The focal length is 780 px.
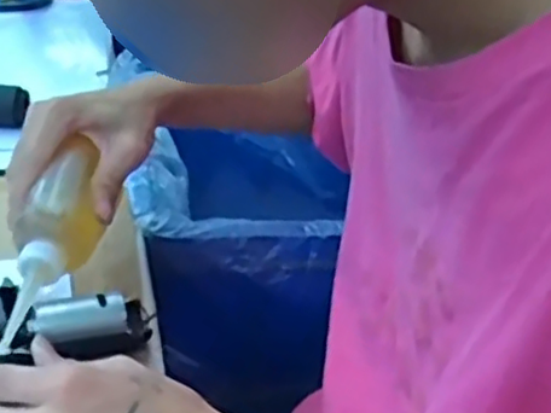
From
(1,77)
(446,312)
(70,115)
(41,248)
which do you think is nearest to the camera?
(446,312)

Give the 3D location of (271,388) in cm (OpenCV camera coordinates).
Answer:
(-0.4, 18.0, 77.6)

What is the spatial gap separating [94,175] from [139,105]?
68 millimetres

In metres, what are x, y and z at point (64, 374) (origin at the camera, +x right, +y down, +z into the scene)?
(-0.109, 0.087, 0.404)

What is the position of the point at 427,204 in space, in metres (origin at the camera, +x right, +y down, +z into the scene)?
(0.081, -0.001, 0.419)

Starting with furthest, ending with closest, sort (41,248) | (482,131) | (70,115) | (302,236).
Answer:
(302,236)
(70,115)
(41,248)
(482,131)

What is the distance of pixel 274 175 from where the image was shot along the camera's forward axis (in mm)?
1054

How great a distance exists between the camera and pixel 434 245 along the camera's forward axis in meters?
0.411

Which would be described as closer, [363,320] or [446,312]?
[446,312]

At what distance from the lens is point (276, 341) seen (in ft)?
2.424

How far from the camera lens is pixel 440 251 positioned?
402mm

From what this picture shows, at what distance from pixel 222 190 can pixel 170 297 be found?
390mm

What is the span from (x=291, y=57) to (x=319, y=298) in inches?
15.84

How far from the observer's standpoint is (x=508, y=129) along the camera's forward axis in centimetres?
32.1

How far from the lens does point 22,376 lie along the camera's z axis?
1.361ft

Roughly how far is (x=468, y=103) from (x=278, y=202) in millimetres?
734

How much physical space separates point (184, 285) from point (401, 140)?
0.949 ft

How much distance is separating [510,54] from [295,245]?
0.391 m

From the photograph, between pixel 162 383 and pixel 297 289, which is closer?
pixel 162 383

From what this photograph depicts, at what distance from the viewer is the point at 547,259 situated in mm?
294

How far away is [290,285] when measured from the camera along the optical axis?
27.34 inches

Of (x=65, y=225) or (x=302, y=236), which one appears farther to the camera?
(x=302, y=236)

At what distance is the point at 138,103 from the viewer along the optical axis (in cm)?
59.8
